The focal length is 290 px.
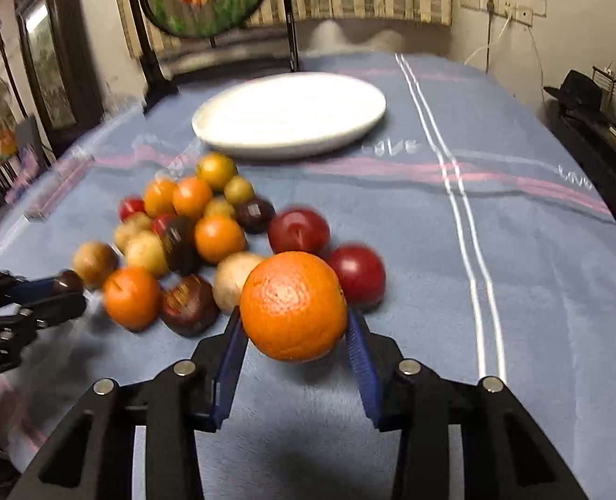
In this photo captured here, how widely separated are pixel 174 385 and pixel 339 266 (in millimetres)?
113

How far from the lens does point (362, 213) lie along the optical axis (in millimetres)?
230

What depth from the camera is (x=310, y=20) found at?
0.875m

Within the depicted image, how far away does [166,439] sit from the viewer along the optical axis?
0.047 metres

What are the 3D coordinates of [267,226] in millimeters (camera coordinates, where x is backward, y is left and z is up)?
(-224, 32, 19)

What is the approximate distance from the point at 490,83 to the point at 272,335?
638 mm

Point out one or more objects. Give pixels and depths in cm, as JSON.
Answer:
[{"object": "cloth", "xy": [535, 309], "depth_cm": 14.9}, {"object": "orange", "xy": [294, 304], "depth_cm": 9.7}]

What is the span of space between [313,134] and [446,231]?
20.1cm

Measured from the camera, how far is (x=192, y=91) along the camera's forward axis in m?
0.553

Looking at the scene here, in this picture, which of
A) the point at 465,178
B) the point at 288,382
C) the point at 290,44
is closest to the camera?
the point at 288,382

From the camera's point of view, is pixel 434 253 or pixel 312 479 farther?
pixel 434 253

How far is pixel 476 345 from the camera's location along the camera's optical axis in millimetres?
145

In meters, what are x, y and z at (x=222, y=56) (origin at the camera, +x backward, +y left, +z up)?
(-1.043, 0.383, 0.878)

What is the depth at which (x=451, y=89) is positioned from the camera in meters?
0.389

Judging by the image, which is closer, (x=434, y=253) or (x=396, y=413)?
(x=396, y=413)

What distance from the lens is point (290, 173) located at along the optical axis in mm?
277

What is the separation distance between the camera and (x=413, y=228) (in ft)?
0.703

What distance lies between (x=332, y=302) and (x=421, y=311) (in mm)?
94
